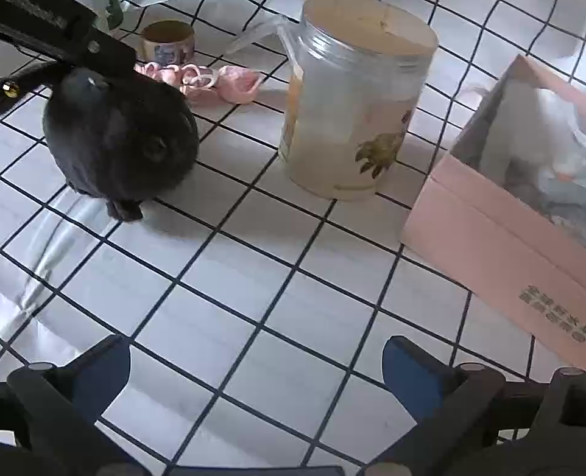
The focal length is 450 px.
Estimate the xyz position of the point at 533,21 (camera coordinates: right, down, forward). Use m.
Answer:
(0.209, -0.182, 0.318)

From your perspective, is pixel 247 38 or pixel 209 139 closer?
pixel 209 139

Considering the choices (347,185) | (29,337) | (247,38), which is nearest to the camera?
(29,337)

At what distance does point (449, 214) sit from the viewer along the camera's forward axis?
0.735ft

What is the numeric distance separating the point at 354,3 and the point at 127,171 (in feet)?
0.499

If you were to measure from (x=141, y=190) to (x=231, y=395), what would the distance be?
0.101 m

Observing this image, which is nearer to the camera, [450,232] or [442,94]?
[450,232]

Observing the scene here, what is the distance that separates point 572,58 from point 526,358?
0.277m

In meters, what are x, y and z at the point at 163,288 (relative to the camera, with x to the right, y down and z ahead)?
(-0.063, 0.025, 0.216)

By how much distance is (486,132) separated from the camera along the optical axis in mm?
283

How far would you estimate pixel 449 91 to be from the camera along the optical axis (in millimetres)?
365

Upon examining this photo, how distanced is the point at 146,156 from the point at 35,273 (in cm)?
8.8

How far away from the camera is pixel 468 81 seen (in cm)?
36.0

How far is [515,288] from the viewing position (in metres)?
0.222

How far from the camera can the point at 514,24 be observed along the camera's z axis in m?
0.331

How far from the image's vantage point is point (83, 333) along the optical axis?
7.55 inches

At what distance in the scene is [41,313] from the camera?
0.633 feet

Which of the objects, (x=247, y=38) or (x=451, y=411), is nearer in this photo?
(x=451, y=411)

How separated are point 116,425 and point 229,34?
0.321 meters

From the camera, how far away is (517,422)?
80 mm

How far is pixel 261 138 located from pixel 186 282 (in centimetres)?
11.9

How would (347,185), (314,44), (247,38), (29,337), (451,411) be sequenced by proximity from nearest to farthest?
(451,411) → (29,337) → (314,44) → (347,185) → (247,38)

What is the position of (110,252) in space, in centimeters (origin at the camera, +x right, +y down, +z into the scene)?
(-9.4, 0.8, 22.2)
